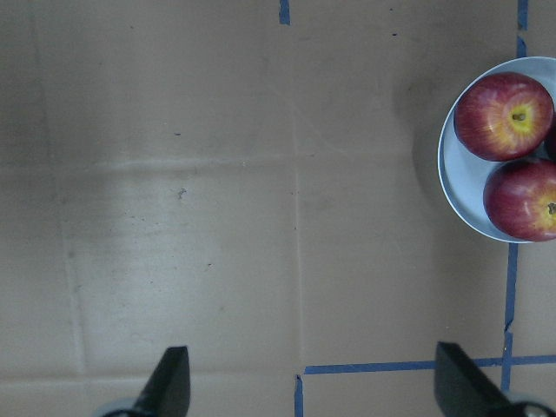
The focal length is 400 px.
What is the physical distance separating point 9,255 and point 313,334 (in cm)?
34.3

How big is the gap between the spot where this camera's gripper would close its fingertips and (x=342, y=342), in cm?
31.2

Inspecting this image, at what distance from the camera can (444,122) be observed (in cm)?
41.3

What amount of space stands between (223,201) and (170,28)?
0.593ft

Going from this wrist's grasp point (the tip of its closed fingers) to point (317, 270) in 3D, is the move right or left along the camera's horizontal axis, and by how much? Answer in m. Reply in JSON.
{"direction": "right", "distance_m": 0.030}

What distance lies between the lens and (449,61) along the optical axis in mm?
404

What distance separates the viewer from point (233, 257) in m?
0.437

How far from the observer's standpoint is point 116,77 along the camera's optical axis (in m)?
0.407

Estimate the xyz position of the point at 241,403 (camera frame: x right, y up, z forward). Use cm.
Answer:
(-4.3, -22.3, 46.4)

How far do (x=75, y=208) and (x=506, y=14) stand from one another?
19.05 inches

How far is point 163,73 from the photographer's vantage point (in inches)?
15.99

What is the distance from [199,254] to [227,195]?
71 millimetres

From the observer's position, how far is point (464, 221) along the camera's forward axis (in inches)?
16.95

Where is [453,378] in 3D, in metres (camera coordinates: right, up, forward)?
(0.056, -0.054, 0.130)

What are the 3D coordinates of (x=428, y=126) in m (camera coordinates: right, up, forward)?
(0.154, 0.086, 0.415)

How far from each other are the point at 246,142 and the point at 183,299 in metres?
0.184

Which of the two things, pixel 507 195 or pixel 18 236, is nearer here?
pixel 507 195

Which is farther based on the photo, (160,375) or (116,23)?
(116,23)

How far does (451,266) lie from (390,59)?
22.8 centimetres

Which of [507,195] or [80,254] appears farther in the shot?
[80,254]

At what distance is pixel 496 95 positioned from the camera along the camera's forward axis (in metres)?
0.345

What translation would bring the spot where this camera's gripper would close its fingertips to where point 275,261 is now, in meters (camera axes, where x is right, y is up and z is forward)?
(-0.016, 0.001, 0.277)

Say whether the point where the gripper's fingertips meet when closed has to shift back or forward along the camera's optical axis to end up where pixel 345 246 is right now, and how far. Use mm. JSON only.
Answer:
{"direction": "forward", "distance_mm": 275}

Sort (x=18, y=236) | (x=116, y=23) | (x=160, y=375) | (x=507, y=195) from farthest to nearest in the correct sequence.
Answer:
(x=18, y=236) → (x=116, y=23) → (x=507, y=195) → (x=160, y=375)

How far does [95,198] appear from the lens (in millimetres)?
426

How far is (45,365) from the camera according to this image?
17.89 inches

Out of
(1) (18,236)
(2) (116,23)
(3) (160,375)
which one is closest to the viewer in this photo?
(3) (160,375)
